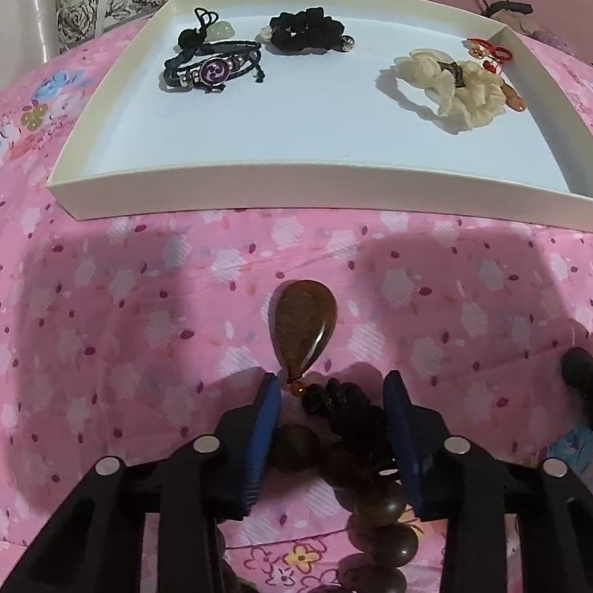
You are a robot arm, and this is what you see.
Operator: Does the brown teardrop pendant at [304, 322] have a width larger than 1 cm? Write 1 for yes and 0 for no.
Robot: 1
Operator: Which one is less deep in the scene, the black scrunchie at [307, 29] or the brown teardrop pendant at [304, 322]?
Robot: brown teardrop pendant
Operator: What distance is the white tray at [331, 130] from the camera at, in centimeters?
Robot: 17.3
